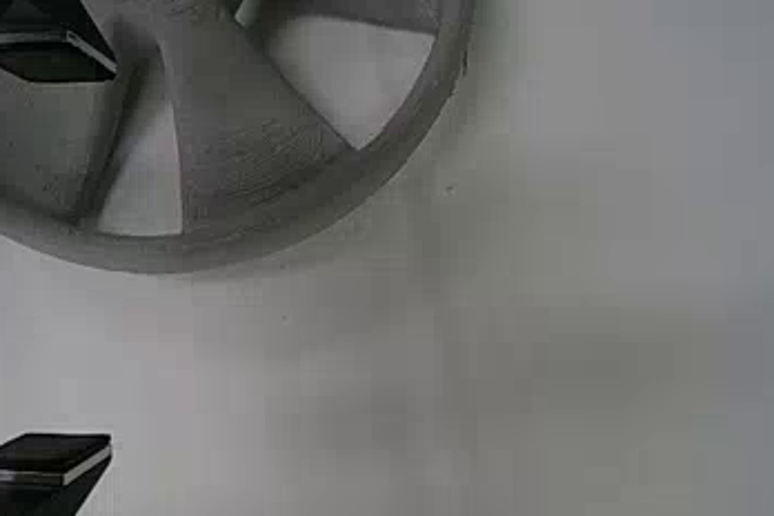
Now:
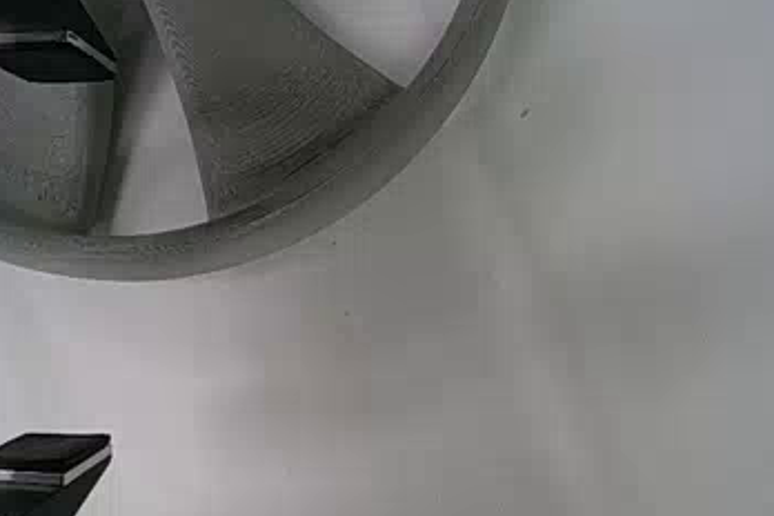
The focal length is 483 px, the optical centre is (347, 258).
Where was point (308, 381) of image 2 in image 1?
[242, 376]
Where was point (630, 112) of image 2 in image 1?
[532, 199]
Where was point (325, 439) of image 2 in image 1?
[249, 427]
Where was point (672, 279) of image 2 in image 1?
[545, 335]
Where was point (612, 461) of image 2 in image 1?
[478, 476]
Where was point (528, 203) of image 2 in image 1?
[442, 258]
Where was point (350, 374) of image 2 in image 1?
[278, 376]
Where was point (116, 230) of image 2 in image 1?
[102, 227]
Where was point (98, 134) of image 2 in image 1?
[101, 145]
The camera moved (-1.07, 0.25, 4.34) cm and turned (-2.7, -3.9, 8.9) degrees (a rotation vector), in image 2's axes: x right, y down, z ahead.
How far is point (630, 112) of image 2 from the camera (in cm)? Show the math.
Same point in image 1: (532, 199)
Lens distortion: small
Without the rotation = (532, 199) rotated by (2.7, 3.9, -8.9) degrees = (559, 142)
Shift in x = 559 − 630 = -71 px
Pixels from centre = 559 − 347 = 212 px
Depth = (focal length × move right − pixels from centre × move ahead) / shift = (483 × (-1.07) − 212 × 4.34) / (-71) = (-516.81 − 920.08) / (-71) = -1436.89 / (-71) = 20.2 cm
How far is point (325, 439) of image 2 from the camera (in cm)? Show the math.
Same point in image 1: (249, 427)
Lens distortion: small
Without the rotation = (249, 427) rotated by (2.7, 3.9, -8.9) degrees = (309, 411)
Shift in y = 411 − 439 = -28 px
Pixels from centre = 411 − 258 = 153 px
Depth = (focal length × move down − pixels from centre × move ahead) / shift = (483 × 0.25 − 153 × 4.34) / (-28) = (120.75 − 664.02) / (-28) = -543.27 / (-28) = 19.4 cm
